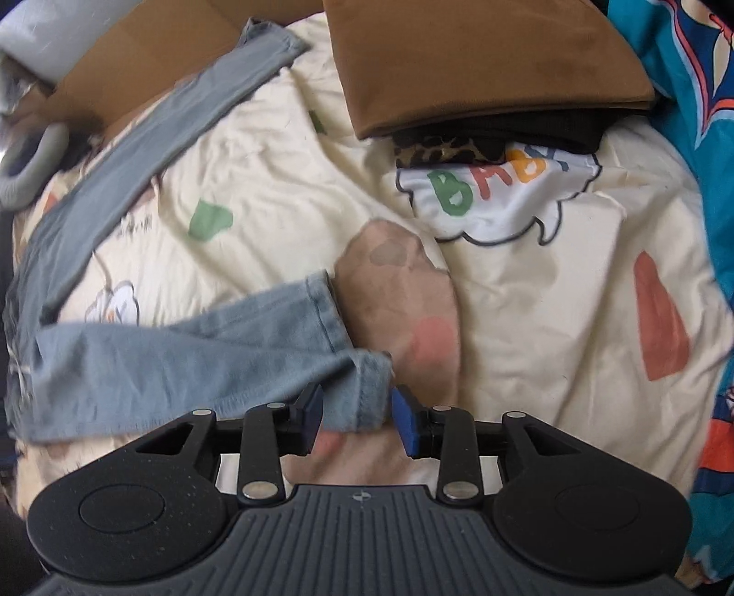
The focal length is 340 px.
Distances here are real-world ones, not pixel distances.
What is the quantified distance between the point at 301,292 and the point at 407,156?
0.456 feet

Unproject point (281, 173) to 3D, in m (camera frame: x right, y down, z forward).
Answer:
(-0.085, -0.141, 0.315)

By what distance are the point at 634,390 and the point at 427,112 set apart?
25.8 centimetres

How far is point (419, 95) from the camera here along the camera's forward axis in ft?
0.73

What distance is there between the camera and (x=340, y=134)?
1.007 feet

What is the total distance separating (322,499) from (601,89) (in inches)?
12.33

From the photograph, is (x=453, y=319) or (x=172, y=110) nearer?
(x=453, y=319)

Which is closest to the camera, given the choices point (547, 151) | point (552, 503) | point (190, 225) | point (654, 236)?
point (552, 503)

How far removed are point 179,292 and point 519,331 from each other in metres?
0.33

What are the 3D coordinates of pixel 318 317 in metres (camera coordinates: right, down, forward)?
(-0.036, 0.003, 0.258)

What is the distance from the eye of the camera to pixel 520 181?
0.757ft

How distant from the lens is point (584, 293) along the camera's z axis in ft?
0.65

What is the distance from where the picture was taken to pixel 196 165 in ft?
1.23

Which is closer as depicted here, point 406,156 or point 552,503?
point 552,503

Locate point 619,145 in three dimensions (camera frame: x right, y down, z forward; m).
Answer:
(0.222, -0.148, 0.211)

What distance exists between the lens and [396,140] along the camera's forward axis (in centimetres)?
26.0

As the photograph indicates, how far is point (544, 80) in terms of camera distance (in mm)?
191

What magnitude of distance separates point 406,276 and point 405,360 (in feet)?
0.20

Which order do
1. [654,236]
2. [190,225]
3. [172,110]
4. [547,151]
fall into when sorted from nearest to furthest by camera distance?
[654,236] → [547,151] → [190,225] → [172,110]

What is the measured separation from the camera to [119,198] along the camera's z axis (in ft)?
1.40

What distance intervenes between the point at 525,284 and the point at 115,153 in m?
0.72

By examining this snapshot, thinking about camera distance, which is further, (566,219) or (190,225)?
(190,225)

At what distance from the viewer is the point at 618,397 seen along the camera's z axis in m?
0.19
